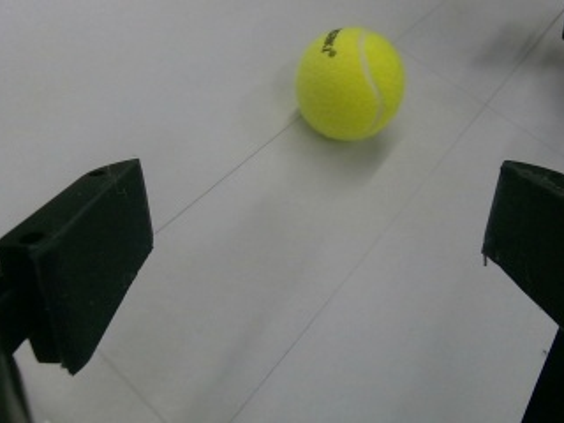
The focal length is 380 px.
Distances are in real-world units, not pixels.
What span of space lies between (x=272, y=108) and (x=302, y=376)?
17.1 centimetres

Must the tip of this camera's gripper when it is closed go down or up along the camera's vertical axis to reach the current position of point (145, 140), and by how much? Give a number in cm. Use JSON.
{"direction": "up", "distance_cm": 3.8}

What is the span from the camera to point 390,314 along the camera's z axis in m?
0.202

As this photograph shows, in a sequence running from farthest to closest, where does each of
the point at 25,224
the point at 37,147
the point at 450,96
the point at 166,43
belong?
the point at 450,96
the point at 166,43
the point at 37,147
the point at 25,224

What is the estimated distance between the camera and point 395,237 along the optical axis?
22.7 centimetres

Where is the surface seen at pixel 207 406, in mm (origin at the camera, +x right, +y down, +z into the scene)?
(-33, 85, 167)

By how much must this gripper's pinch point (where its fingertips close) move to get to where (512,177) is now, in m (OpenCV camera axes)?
(0.041, -0.003, -0.027)

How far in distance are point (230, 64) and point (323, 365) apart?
0.212 meters

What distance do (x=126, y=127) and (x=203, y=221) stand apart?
0.080 meters

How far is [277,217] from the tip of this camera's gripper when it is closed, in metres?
0.114

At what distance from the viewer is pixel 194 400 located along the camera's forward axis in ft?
0.549

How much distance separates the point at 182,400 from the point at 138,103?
0.585 ft

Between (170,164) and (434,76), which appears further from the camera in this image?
(434,76)

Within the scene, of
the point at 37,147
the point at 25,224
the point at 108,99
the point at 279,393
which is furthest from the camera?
the point at 108,99

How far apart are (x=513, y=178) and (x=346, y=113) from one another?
0.144 metres

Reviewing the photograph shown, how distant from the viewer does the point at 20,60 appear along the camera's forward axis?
0.250 m

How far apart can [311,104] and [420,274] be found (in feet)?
0.382

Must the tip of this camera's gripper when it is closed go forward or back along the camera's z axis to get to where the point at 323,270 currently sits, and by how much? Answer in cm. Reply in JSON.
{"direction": "forward", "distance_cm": 10.1}

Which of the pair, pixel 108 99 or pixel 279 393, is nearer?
pixel 279 393

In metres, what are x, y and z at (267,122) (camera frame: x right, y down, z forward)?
(-0.010, -0.059, 0.256)

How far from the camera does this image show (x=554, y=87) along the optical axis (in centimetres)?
32.7

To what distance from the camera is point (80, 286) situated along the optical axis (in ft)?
0.227

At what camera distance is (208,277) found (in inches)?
7.75

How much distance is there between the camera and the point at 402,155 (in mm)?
260

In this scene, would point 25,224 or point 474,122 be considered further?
point 474,122

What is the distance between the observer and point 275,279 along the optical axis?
0.202 metres

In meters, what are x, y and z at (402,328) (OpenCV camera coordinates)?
(0.064, 0.062, 0.199)
